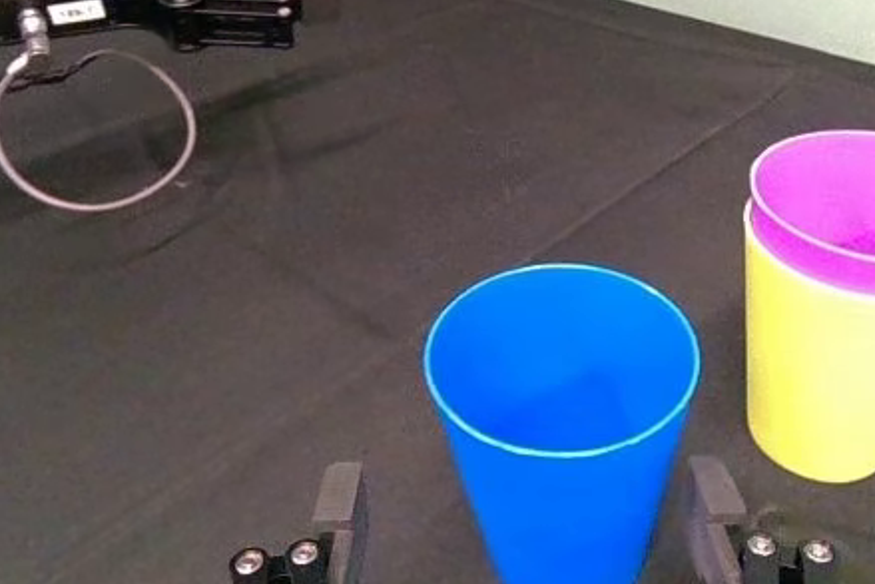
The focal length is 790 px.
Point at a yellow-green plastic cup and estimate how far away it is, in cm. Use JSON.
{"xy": [846, 361], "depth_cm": 20.3}
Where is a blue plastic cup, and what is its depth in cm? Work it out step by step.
Position in the image: (561, 365)
Edge pixels: (499, 573), (589, 268)
Span in the image = √((589 - 499)² + (573 - 268)²) = 318 px
Real span ≈ 8.7 cm
Distance from the camera = focal length × real span / span in the image = 790 × 8.7 / 318 = 21.6 cm
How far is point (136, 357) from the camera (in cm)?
31.6
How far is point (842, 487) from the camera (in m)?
0.239
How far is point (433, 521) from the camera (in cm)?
24.2
